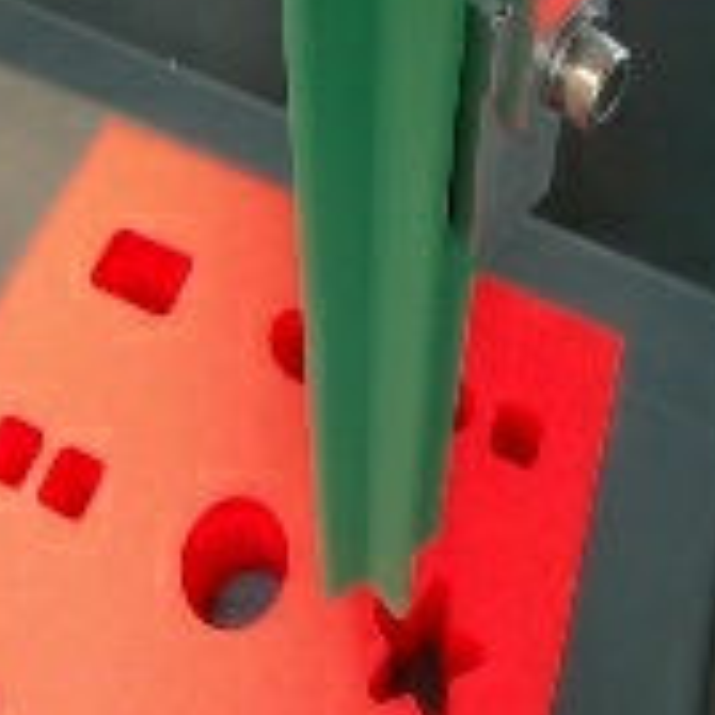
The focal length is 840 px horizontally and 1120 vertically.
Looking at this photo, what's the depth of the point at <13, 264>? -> about 39.6 cm
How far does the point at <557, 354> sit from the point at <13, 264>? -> about 25.3 cm
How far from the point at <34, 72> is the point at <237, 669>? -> about 29.4 cm
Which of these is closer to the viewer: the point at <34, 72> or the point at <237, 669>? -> the point at <237, 669>
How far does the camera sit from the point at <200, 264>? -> about 33.3 cm
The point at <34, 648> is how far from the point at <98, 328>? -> about 9.2 cm
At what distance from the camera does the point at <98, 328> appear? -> about 32.1 cm
